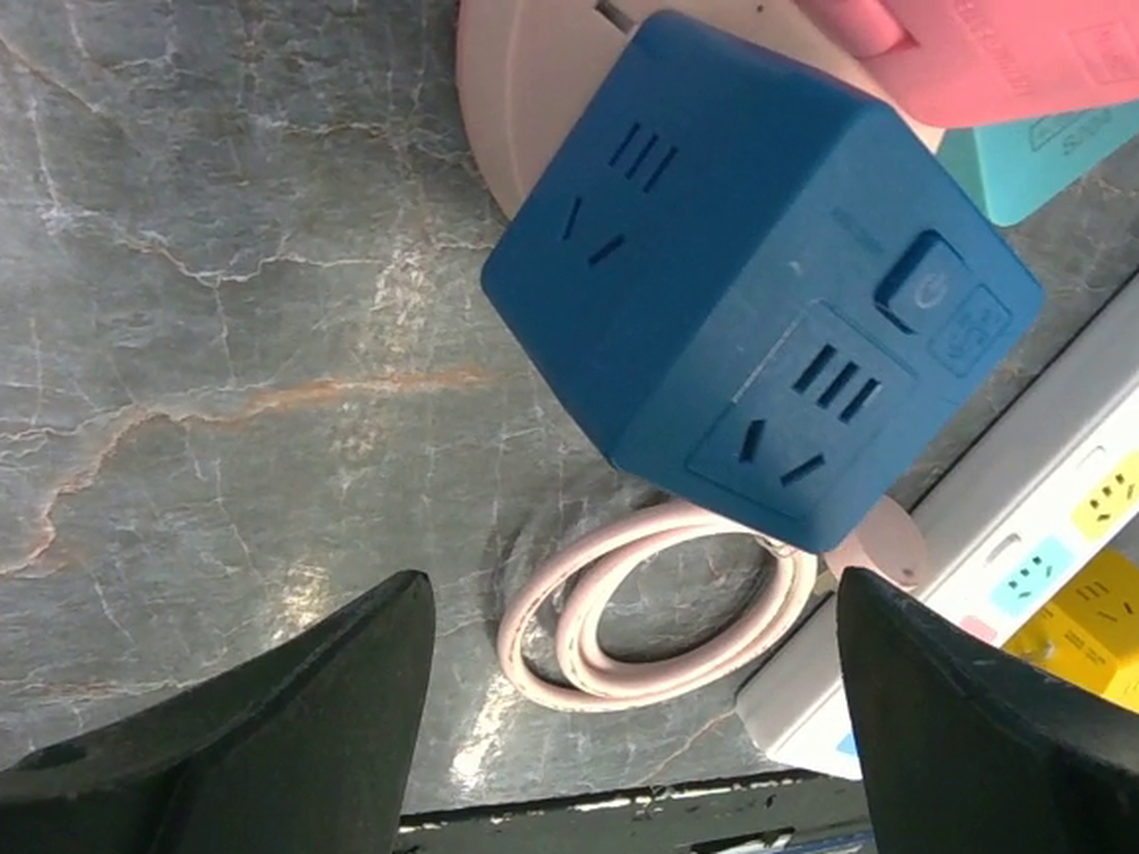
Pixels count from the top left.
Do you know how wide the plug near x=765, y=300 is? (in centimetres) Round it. 8 cm
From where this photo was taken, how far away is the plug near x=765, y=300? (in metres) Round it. 0.11 m
